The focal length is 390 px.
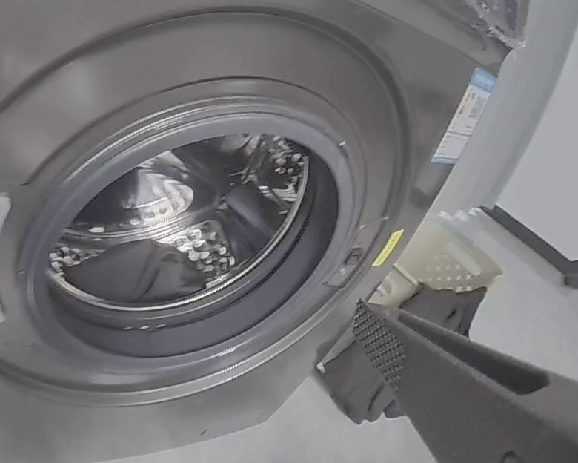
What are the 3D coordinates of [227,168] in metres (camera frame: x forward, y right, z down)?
(0.673, -0.106, -0.110)

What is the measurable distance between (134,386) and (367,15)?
440 mm

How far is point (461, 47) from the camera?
0.337 metres

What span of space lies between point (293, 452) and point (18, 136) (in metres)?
0.776

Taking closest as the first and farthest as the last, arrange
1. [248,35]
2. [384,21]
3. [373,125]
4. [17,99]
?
[17,99] < [248,35] < [384,21] < [373,125]

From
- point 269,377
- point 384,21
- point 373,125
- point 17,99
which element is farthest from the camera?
point 269,377

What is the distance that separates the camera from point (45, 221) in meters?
0.226

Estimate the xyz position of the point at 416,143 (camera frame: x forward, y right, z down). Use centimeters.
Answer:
(39.3, 13.1, -8.3)

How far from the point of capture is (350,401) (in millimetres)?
829

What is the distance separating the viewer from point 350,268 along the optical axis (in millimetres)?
494

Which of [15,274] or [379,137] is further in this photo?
[379,137]

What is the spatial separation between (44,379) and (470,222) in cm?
235.8

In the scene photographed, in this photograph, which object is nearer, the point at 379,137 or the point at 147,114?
the point at 147,114

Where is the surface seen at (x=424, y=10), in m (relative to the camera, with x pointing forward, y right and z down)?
(0.277, 0.117, -0.164)

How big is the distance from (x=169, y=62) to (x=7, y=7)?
0.099m

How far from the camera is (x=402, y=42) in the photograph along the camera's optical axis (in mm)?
288

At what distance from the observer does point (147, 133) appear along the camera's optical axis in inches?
8.84

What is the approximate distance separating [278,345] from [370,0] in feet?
1.397

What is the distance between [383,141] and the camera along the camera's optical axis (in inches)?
14.43

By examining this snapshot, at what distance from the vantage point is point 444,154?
44.1cm

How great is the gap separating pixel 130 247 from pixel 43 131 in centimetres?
34.6

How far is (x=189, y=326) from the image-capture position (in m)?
0.473

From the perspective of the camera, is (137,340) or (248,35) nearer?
(248,35)
